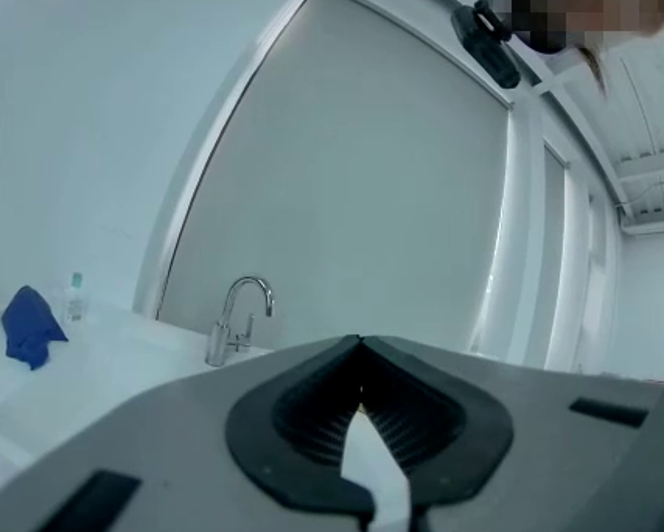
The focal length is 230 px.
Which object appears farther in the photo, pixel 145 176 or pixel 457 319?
pixel 457 319

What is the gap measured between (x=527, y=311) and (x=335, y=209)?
1.26 m

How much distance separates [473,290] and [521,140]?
1.11 m

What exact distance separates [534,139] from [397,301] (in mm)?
1470

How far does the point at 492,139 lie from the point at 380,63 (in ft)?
2.93

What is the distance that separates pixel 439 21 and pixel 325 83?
907 millimetres

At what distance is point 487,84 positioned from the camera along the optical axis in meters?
1.12

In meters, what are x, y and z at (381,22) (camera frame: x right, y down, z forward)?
(0.252, -1.364, 0.877)

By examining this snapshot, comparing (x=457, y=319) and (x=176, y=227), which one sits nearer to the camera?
(x=176, y=227)

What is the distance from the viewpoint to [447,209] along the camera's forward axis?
1.08 meters

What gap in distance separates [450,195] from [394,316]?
67.9 centimetres

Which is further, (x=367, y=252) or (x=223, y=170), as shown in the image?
(x=367, y=252)

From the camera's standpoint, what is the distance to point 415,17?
85.7cm

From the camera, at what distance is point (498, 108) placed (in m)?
1.20

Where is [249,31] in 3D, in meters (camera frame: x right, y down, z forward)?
(-0.322, -0.806, 0.568)

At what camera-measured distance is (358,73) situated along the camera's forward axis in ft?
2.85

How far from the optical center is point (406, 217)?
100.4cm

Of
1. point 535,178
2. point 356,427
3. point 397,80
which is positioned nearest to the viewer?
point 356,427

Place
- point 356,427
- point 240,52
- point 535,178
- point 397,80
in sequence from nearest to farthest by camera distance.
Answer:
point 356,427
point 240,52
point 397,80
point 535,178

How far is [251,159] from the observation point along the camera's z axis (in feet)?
2.57

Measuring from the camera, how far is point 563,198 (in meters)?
1.54

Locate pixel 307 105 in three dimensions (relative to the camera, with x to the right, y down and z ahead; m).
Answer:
(-0.116, -0.650, 0.821)

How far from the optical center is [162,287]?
0.73m
